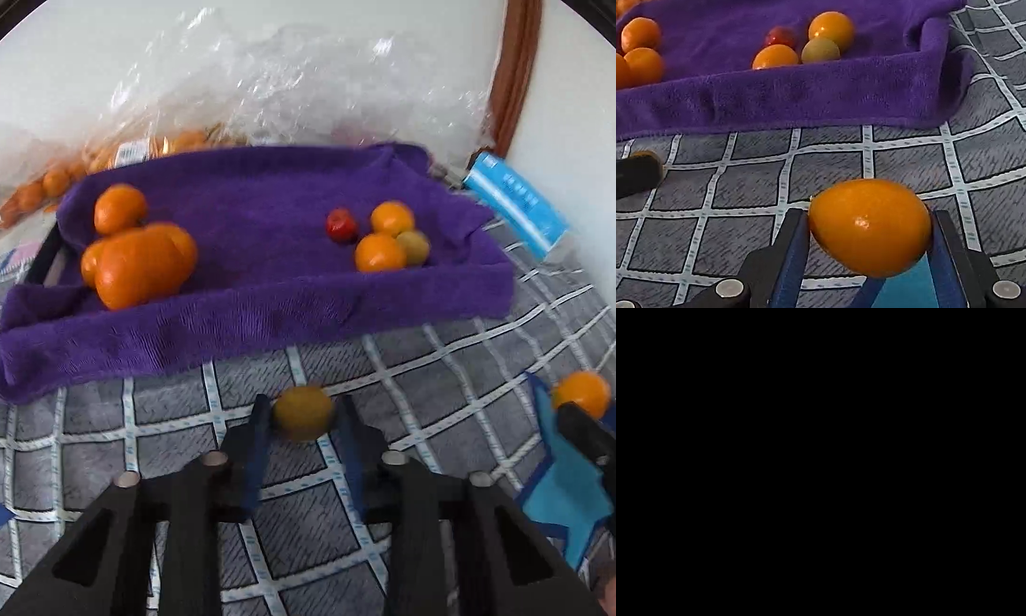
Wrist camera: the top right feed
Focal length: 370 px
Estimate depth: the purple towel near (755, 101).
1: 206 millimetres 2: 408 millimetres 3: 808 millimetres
1
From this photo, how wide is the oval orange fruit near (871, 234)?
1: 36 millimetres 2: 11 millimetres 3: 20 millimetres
1
